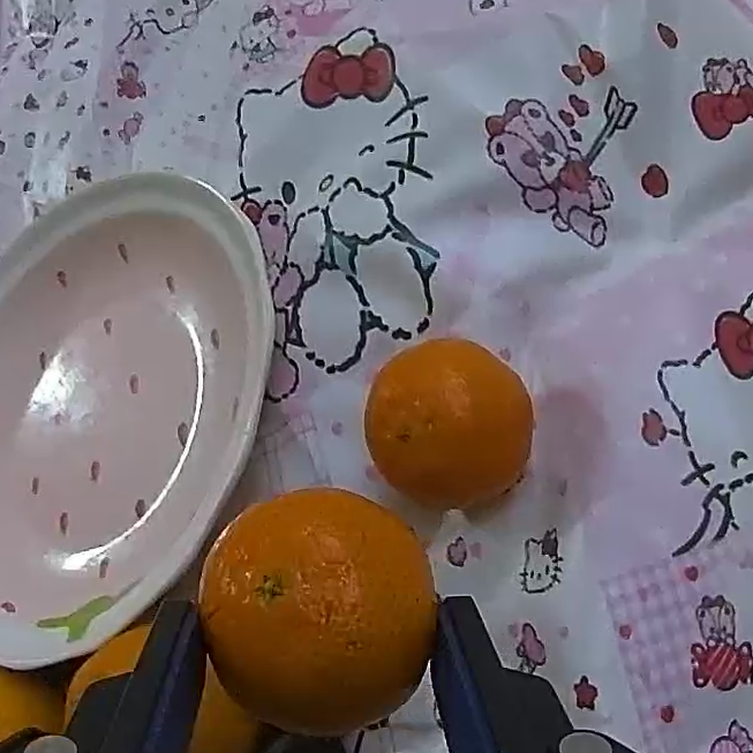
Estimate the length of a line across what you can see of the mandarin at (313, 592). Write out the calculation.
Actual span ≈ 4.1 cm
Opposite edges: (281, 495), (359, 727)
Span in the image = √((359 - 281)² + (727 - 495)²) = 245 px
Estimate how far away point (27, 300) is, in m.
0.31
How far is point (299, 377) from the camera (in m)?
0.23
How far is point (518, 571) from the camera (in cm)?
17.1
